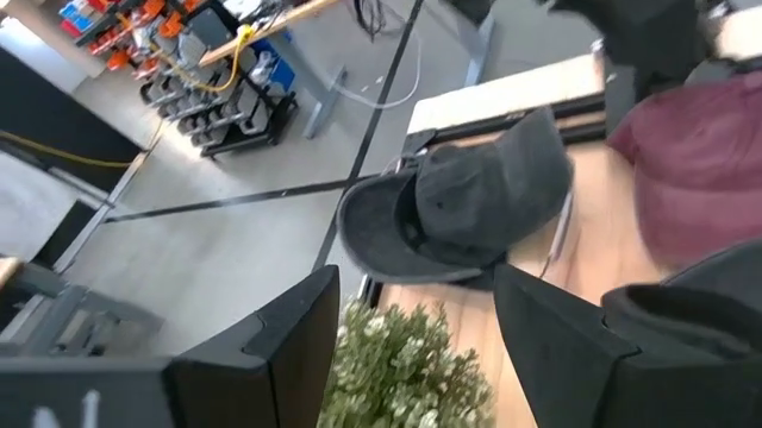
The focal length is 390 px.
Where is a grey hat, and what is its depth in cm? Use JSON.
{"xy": [435, 218], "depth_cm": 48.8}
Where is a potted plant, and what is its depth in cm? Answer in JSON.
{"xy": [403, 385], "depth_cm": 28.3}
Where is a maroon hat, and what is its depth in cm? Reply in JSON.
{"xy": [686, 137], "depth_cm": 40.0}
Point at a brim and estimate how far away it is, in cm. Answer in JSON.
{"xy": [379, 250], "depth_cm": 46.9}
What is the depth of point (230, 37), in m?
2.34
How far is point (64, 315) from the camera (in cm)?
207.7
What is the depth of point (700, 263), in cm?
32.4
